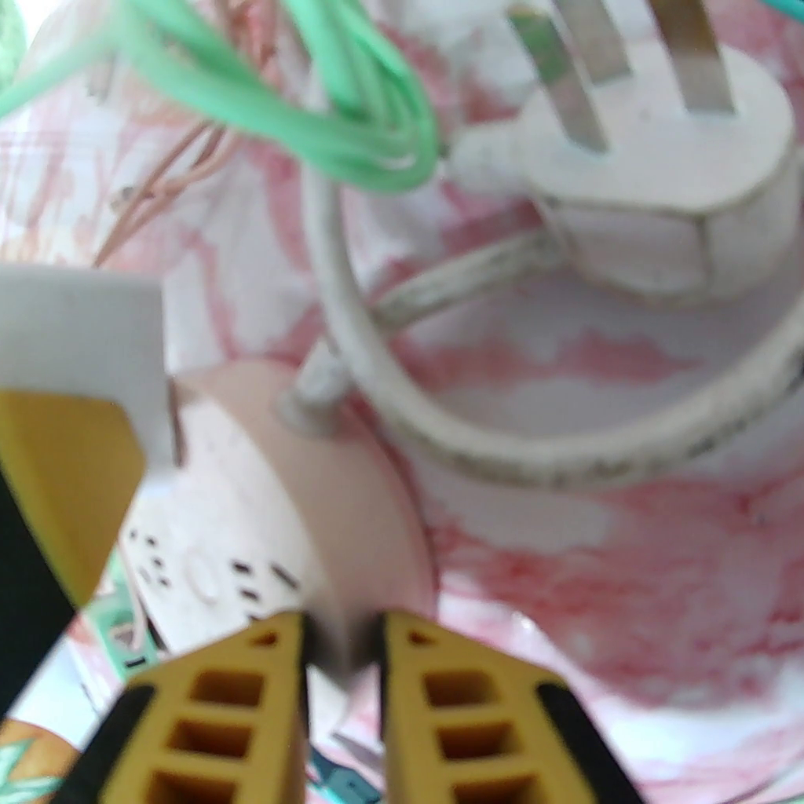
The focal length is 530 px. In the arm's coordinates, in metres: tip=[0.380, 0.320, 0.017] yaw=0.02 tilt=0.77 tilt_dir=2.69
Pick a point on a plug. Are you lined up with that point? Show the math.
Plug: at (653, 151)
Spot straight below the gripper: (360, 642)
Gap right in the image ≈ 0.044 m
Gap up in the image ≈ 0.084 m
Image right, in the arm's axes = (cos(yaw), sin(yaw)) = (cos(0.02), sin(0.02)) = (1.000, 0.020)
Image up, in the arm's axes = (-sin(yaw), cos(yaw)) = (-0.020, 1.000)
Move = gap right · image right + gap up · image up = 0.044 · (1.000, 0.020) + 0.084 · (-0.020, 1.000) = (0.042, 0.085) m
New position = tip + move = (0.380, 0.320) + (0.042, 0.085) = (0.422, 0.405) m
Length of the move = √(0.042² + 0.085²) = 0.095 m
Lined up (within 0.02 m)? 0.095 ≥ 0.02, so no
